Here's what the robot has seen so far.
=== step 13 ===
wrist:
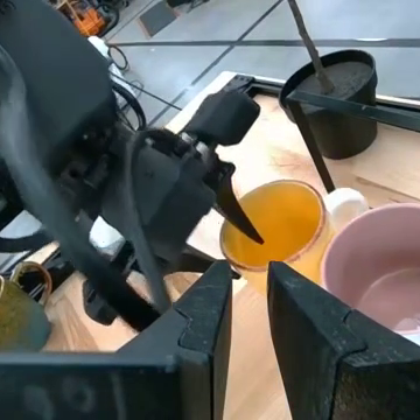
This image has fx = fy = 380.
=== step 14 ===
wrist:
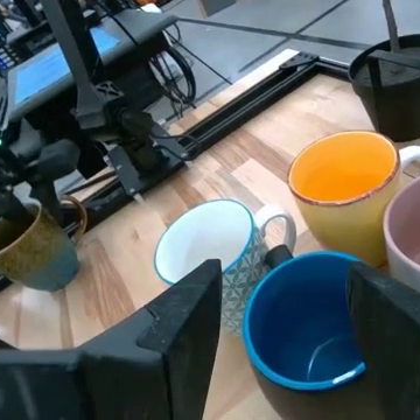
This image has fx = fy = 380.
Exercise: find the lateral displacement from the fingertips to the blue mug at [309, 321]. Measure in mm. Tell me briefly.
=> Probably 31 millimeters to the right.
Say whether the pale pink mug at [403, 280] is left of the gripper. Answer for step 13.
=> No.
